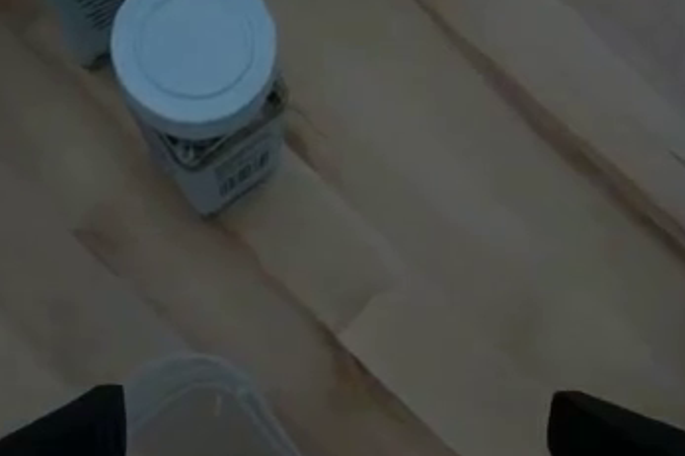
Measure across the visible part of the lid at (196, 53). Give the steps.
True size ~ 4.4 cm
Edges: (111, 53), (275, 53)
Apparent size = 275 - 111 = 164 px
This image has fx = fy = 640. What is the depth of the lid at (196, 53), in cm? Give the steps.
Distance from the camera = focal length * true size / apparent size = 640 * 4.4 / 164 = 17.2 cm
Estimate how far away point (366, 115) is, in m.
0.284
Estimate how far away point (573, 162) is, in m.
0.288
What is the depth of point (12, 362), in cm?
26.7
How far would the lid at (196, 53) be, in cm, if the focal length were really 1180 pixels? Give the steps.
Distance from the camera = focal length * true size / apparent size = 1180 * 4.4 / 164 = 31.7 cm
